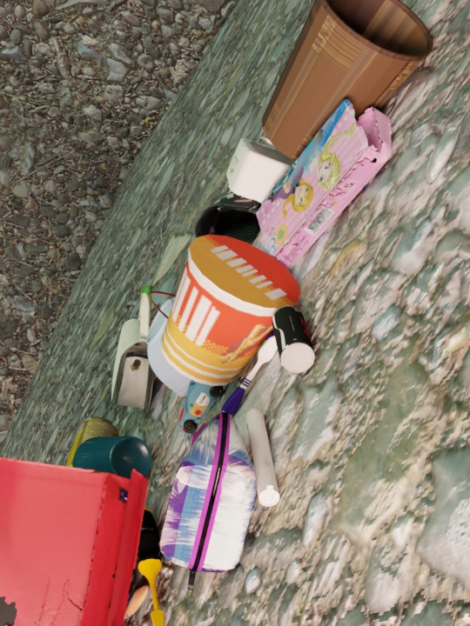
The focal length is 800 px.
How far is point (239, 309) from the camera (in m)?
0.792
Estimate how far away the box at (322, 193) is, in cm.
86.6
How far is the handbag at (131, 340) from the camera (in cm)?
119.5
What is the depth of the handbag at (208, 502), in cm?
72.8
